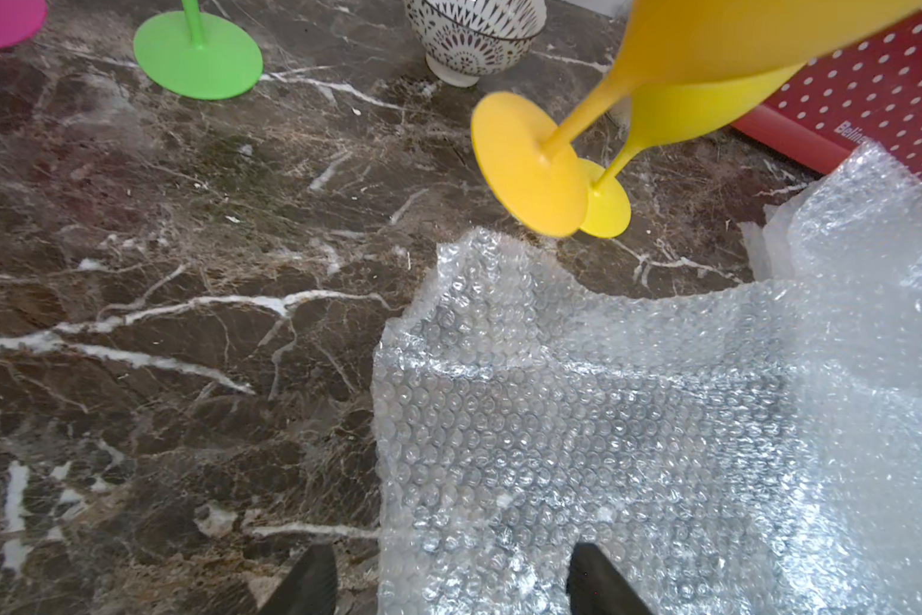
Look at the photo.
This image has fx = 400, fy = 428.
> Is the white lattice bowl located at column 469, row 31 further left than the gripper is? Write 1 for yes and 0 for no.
0
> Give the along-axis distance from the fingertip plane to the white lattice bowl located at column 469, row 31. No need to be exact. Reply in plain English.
Close to 26 cm.
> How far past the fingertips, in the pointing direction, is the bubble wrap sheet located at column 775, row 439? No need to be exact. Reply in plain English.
17 cm more.
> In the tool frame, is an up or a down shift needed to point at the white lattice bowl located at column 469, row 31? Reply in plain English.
It's up.
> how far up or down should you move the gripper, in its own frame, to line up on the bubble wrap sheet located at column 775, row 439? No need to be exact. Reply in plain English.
Move 10 cm down.
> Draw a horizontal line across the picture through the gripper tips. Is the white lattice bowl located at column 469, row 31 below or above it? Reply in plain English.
In the picture, the white lattice bowl located at column 469, row 31 is above the gripper tips.
